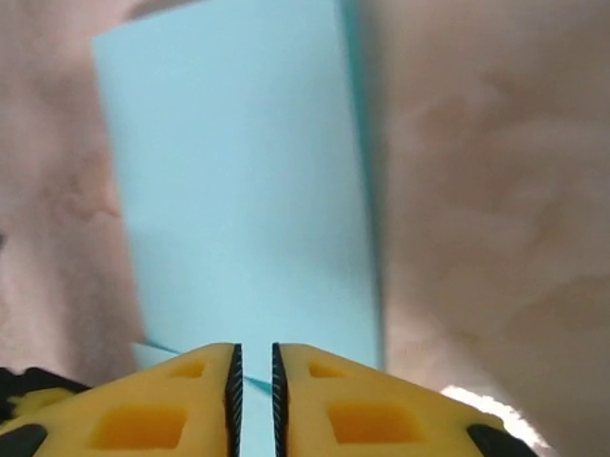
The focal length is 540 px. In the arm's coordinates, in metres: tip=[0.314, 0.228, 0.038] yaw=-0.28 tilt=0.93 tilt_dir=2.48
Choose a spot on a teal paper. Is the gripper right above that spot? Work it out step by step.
Teal paper: at (229, 99)
Spot straight below the gripper: (361, 325)
Error right in the image ≈ -0.041 m
Error up in the image ≈ 0.046 m
Image right, in the arm's axes = (cos(yaw), sin(yaw)) = (cos(-0.28), sin(-0.28)) = (0.961, -0.276)
Image up, in the arm's axes = (-sin(yaw), cos(yaw)) = (0.276, 0.961)
Move = error right × image right + error up × image up = -0.041 × (0.961, -0.276) + 0.046 × (0.276, 0.961) = (-0.027, 0.056) m
New position = tip + move = (0.314, 0.228) + (-0.027, 0.056) = (0.287, 0.284) m
Distance to move = √((-0.027)² + 0.056²) = 0.062 m
Lined up (within 0.02 m)? 0.062 ≥ 0.02, so no
